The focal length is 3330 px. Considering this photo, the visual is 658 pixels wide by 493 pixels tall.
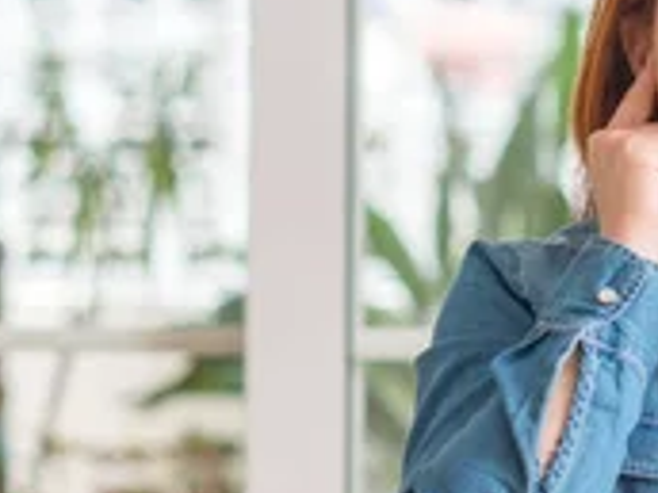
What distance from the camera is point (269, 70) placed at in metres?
3.27

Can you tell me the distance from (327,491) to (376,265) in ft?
0.77

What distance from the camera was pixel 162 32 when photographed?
3.39m

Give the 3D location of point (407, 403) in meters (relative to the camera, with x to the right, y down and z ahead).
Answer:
(0.08, 0.16, 3.34)

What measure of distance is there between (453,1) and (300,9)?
168 mm

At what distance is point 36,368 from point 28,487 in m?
0.15

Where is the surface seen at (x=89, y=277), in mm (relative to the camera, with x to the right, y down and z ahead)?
(-244, 31, 3409)

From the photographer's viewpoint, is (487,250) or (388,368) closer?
(487,250)

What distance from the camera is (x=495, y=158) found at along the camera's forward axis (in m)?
3.36

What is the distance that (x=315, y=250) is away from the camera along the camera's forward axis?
327cm

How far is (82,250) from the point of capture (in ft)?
11.2

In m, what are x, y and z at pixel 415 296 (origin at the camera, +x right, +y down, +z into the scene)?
(0.09, 0.05, 3.33)

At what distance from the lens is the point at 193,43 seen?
3381 mm

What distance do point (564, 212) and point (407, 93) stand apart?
198mm

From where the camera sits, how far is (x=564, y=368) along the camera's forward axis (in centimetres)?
180

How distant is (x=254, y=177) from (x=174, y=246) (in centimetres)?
16

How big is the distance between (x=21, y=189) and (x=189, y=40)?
0.75 feet

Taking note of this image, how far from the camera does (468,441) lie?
181 centimetres

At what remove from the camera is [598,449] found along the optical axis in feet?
5.83
